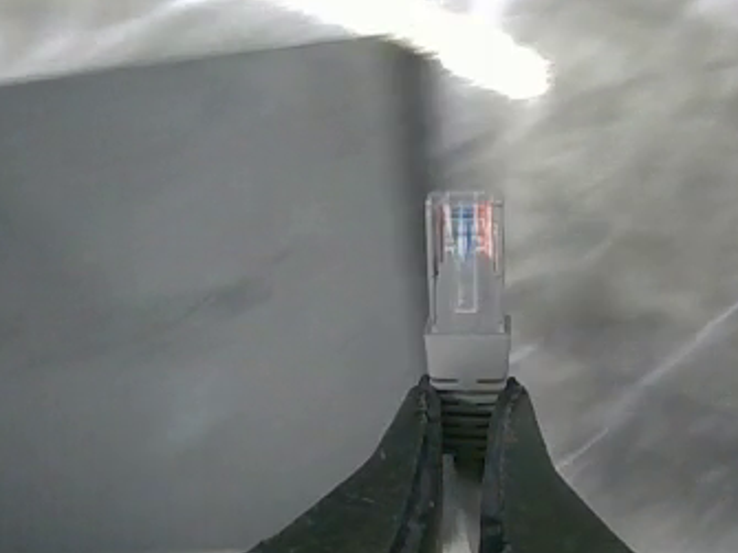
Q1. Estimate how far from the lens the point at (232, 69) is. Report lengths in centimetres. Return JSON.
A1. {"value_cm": 18.8}

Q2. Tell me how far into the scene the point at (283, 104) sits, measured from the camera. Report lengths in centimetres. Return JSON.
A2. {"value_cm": 18.6}

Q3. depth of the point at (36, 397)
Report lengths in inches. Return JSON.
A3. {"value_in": 7.7}

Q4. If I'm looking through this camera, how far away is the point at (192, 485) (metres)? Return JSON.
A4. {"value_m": 0.190}

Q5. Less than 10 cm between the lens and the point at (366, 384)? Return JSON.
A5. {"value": false}

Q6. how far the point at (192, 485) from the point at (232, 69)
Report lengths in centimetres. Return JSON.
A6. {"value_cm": 8.8}

